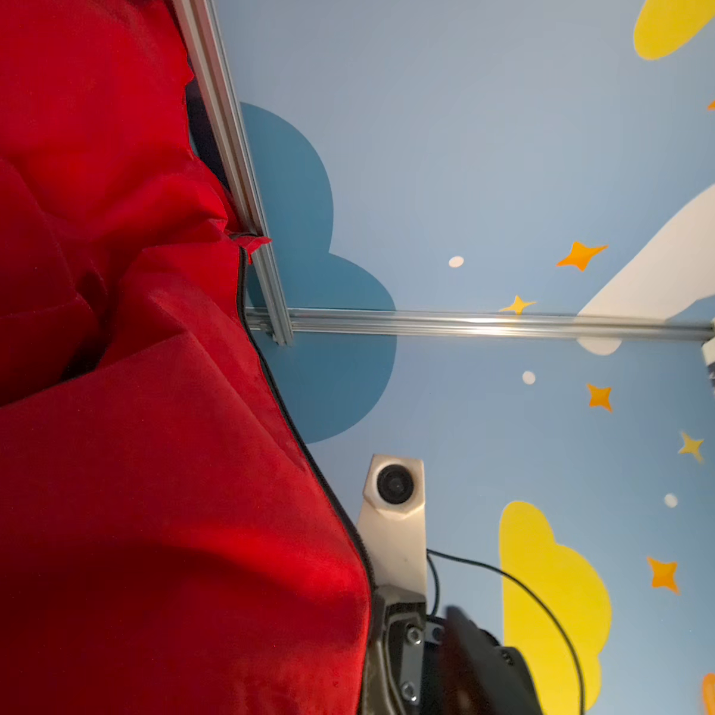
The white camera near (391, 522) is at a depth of 23.2 cm.
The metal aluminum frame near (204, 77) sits 38.8 cm from the camera.
